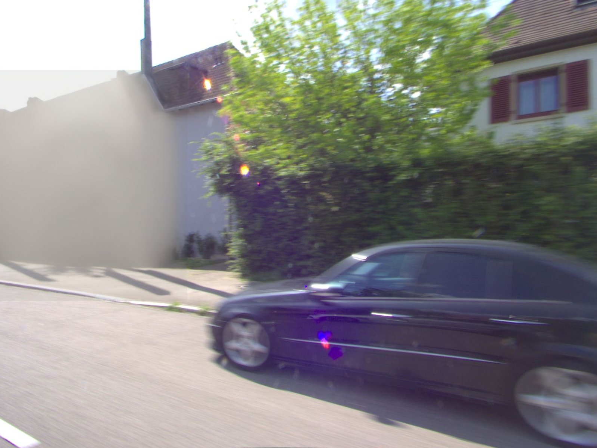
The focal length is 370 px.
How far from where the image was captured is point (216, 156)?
11.2 metres

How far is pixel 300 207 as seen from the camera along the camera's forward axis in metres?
9.95

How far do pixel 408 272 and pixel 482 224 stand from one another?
550 cm

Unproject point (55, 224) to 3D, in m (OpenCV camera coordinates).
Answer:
(-15.34, 0.00, 22.35)

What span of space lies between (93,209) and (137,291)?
44.4 ft

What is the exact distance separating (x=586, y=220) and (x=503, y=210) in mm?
1375

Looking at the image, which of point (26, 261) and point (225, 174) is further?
point (26, 261)

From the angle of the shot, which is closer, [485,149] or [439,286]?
[439,286]

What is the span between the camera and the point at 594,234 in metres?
7.24

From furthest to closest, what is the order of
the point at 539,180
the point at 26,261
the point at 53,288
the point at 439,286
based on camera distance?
the point at 26,261, the point at 53,288, the point at 539,180, the point at 439,286

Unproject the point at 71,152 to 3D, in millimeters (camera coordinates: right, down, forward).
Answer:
(-13781, -4158, 21554)

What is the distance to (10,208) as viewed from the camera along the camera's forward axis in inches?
983

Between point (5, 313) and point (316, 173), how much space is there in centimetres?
757

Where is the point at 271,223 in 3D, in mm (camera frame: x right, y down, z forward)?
(-796, -23, 10603)

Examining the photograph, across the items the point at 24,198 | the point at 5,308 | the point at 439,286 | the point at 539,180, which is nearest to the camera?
the point at 439,286

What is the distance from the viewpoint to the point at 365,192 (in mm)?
9367

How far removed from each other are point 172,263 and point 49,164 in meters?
15.0

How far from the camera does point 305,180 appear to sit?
33.9 ft

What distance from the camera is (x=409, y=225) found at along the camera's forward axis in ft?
29.6

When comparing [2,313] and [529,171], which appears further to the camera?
[529,171]

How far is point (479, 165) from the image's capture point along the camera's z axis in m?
8.57

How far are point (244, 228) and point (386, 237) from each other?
4467mm

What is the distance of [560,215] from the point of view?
23.7 ft
